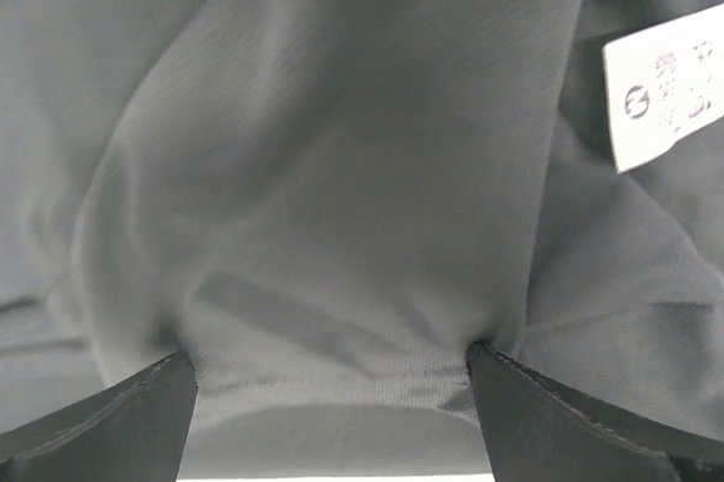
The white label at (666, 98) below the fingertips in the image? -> No.
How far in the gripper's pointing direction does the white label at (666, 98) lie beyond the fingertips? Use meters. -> Roughly 0.031 m.
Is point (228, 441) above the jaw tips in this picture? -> No.
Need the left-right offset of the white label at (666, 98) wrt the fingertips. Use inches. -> 3.3 in right.
